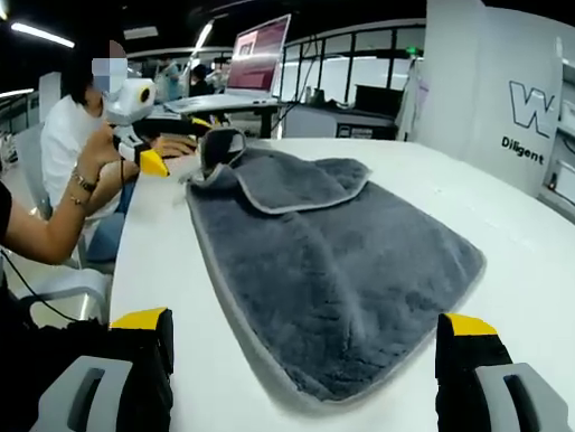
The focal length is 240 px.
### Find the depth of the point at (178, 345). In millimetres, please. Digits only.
141

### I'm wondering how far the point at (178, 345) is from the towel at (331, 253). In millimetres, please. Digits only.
167

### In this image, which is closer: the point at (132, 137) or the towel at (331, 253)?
towel at (331, 253)

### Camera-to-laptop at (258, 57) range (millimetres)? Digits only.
566

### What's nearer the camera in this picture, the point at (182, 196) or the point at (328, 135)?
point at (182, 196)

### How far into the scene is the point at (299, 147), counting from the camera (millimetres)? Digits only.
668

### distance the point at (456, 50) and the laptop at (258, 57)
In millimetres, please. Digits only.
2628

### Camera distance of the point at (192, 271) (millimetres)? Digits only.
212

